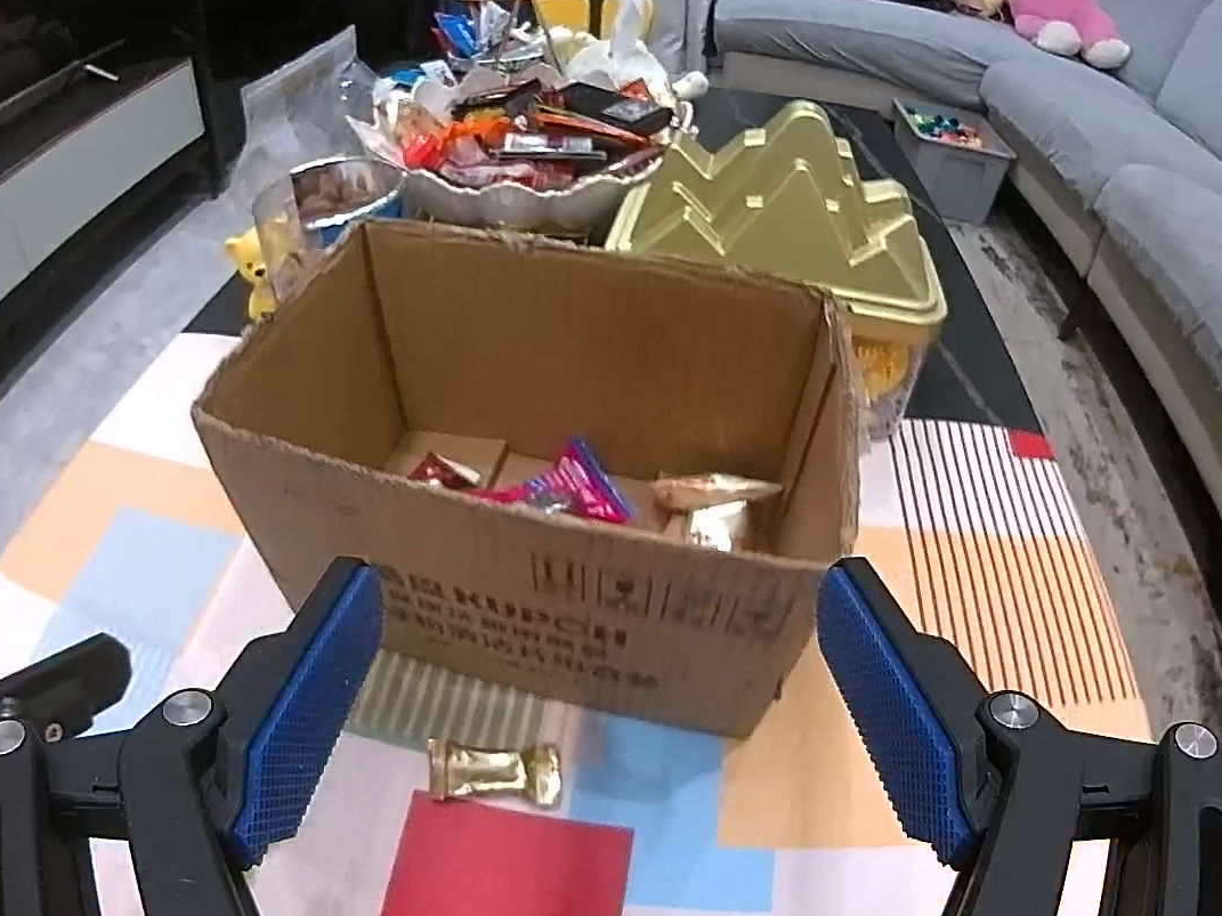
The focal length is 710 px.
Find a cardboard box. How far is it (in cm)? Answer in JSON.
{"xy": [523, 345], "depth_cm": 35.6}
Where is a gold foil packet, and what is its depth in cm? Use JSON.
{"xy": [529, 772], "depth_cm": 26.5}
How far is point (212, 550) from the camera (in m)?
0.354
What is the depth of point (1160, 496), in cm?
88.5
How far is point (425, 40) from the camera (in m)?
2.400
